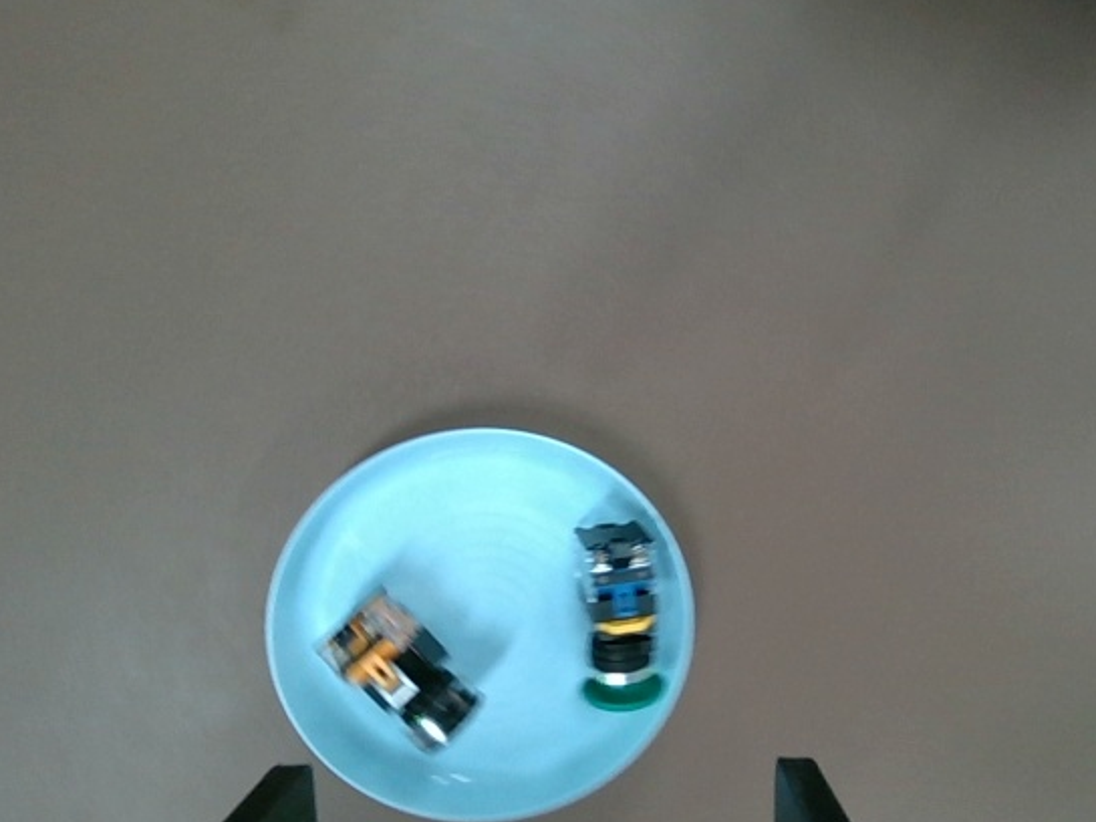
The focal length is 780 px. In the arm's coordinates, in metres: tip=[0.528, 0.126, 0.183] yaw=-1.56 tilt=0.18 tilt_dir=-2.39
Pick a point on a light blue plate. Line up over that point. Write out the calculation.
Light blue plate: pixel (456, 520)
Where the gripper would land: (521, 528)
Gap right in the image ≈ -0.029 m
Gap up in the image ≈ 0.005 m
Image right, in the arm's axes = (cos(yaw), sin(yaw)) = (cos(-1.56), sin(-1.56)) = (0.011, -1.000)
Image up, in the arm's axes = (-sin(yaw), cos(yaw)) = (1.000, 0.011)
Move = gap right × image right + gap up × image up = -0.029 × (0.011, -1.000) + 0.005 × (1.000, 0.011) = (0.005, 0.029) m
Goal = tip + move = (0.528, 0.126) + (0.005, 0.029) = (0.533, 0.155) m
Length of the move = √(0.005² + 0.029²) = 0.029 m
Already lined up (within 0.02 m)? 0.029 ≥ 0.02, so no
